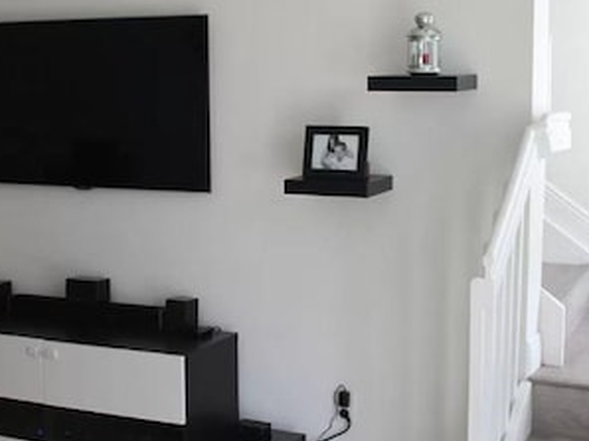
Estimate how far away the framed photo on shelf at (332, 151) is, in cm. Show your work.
Edge pixels: (304, 151), (368, 151)
Real size ≈ 22.0 cm
Apparent size = 368 − 304 = 64 px
Focal length ≈ 1070 px
Depth = focal length × real size ÷ apparent size = 1070 × 22.0 ÷ 64 = 367.8 cm
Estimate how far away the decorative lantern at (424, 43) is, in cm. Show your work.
Edge pixels: (424, 12), (424, 74)
Real size ≈ 20.1 cm
Apparent size = 74 − 12 = 62 px
Depth = focal length × real size ÷ apparent size = 1070 × 20.1 ÷ 62 = 346.9 cm
